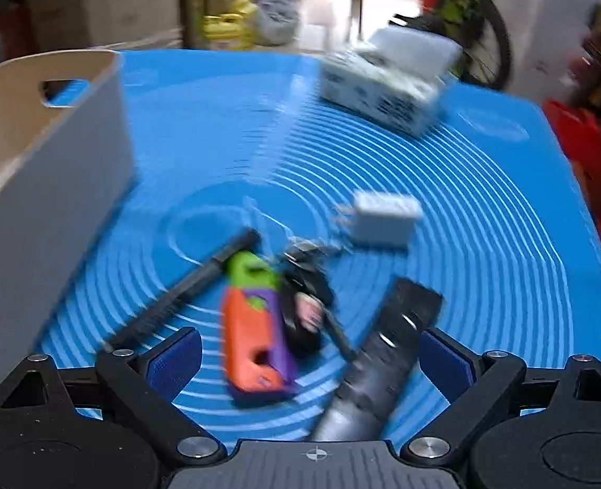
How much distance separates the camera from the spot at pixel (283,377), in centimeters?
20.8
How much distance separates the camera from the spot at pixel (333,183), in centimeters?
33.8
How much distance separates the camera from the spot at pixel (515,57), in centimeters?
116.3
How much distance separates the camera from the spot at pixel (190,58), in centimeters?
50.7
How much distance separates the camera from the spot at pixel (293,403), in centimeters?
21.3
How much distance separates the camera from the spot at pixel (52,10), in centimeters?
71.8
